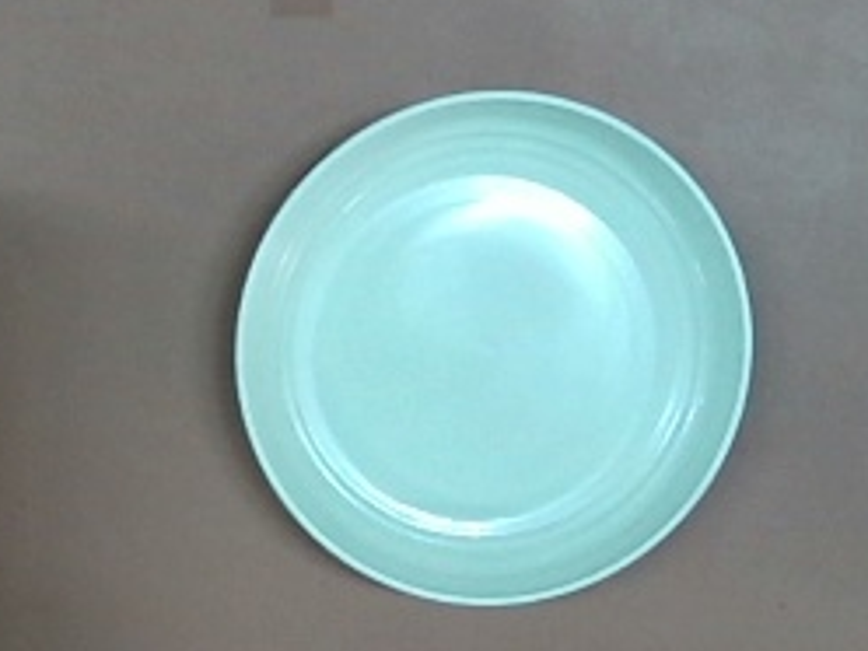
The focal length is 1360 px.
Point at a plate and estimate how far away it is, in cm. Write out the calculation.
Pixel: (495, 302)
Edge pixels: (236, 348), (750, 348)
Size in the image = 750 - 236 = 514 px
Actual size ≈ 20.1 cm
Depth = focal length × actual size / size in the image = 1360 × 20.1 / 514 = 53.2 cm
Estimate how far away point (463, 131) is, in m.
0.519
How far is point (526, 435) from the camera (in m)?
0.545
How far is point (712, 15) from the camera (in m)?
0.530
